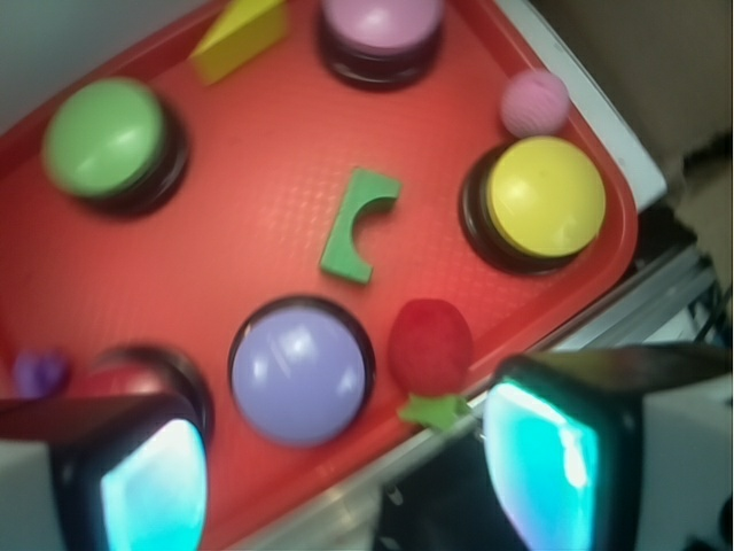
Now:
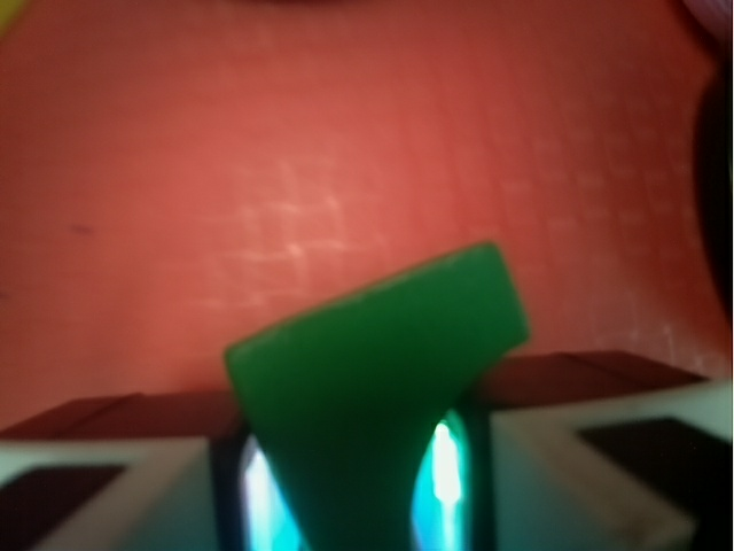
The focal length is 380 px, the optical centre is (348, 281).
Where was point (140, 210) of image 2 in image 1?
[298, 123]
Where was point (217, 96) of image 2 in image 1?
[333, 97]
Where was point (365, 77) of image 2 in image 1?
[381, 108]
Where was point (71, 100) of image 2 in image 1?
[286, 79]
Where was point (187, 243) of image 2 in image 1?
[308, 138]
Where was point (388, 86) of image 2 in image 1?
[387, 113]
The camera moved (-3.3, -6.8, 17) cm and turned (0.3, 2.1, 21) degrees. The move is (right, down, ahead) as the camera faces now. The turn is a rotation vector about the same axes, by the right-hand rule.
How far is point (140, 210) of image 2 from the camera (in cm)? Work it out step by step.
In image 1: (298, 123)
Lens distortion: small
Without the rotation = (298, 123) rotated by (-0.3, -2.1, -21) degrees = (231, 155)
Shift in x = 231 - 140 = 91 px
Pixels from centre = 231 - 348 = -117 px
Depth = (focal length * move right - pixels from centre * move ahead) / shift = (380 * (-3.3) - (-117) * 17) / 91 = (-1254 - (-1989)) / 91 = 735 / 91 = 8.1 cm
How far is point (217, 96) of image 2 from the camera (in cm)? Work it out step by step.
In image 1: (333, 97)
Lens distortion: small
Without the rotation = (333, 97) rotated by (-0.3, -2.1, -21) degrees = (255, 119)
Shift in x = 255 - 217 = 38 px
Pixels from centre = 255 - 348 = -93 px
Depth = (focal length * move right - pixels from centre * move ahead) / shift = (380 * (-3.3) - (-93) * 17) / 38 = (-1254 - (-1581)) / 38 = 327 / 38 = 8.6 cm
